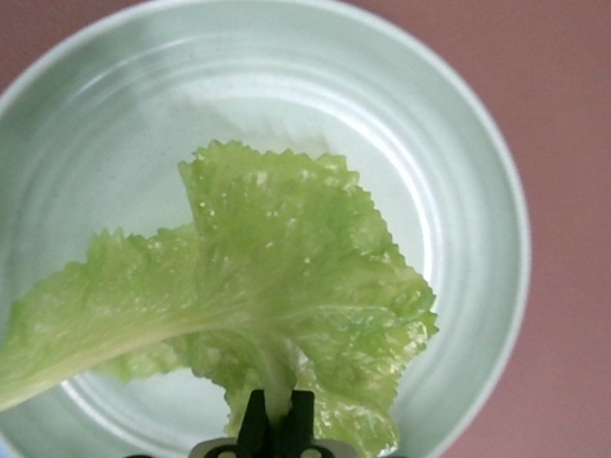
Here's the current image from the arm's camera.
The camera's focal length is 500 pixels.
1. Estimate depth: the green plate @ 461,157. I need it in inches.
around 7.0 inches
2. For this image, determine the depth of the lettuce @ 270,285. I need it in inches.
around 6.3 inches
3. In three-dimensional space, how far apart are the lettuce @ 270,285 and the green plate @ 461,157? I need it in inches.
around 3.2 inches
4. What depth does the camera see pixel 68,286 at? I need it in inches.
around 6.2 inches
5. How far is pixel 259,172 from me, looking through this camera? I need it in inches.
around 6.6 inches
